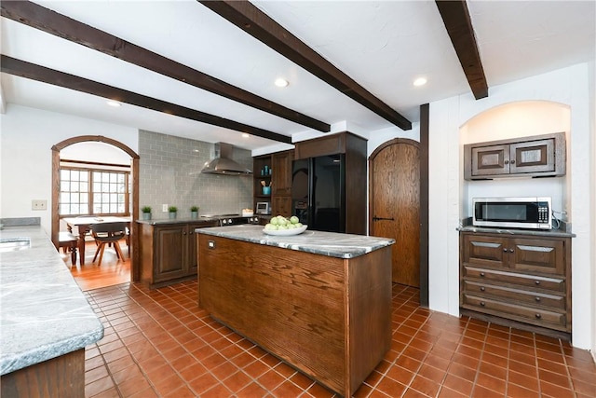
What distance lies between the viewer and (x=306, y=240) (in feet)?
6.44

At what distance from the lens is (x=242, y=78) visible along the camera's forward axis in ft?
7.89

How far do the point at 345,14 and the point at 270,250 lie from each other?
66.5 inches

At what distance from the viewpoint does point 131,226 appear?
3.99 meters

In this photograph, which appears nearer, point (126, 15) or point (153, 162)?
point (126, 15)

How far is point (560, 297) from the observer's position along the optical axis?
7.44ft

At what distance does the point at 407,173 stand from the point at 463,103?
1.21 metres

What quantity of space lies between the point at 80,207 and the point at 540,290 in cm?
968

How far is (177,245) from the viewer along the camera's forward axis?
3.88 m

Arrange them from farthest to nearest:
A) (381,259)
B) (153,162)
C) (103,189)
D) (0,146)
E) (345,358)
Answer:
(103,189), (153,162), (0,146), (381,259), (345,358)

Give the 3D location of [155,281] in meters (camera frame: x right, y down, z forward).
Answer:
(-2.03, 1.17, 3.63)

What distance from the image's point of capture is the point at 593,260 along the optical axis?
209cm

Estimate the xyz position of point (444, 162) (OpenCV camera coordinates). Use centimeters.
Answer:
(165, -41, 287)

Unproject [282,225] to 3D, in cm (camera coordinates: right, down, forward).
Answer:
(-14, 24, 234)

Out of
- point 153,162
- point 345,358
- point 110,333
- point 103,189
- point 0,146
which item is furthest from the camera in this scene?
point 103,189

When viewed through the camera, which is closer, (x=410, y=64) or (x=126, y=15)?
(x=126, y=15)

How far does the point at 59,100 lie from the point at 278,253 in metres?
3.16

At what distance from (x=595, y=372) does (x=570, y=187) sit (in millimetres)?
1454

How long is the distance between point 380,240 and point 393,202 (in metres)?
2.11

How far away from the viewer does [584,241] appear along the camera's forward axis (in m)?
2.19

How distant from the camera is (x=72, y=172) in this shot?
7125 mm

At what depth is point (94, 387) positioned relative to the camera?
171cm

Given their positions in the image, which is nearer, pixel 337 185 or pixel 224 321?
pixel 224 321
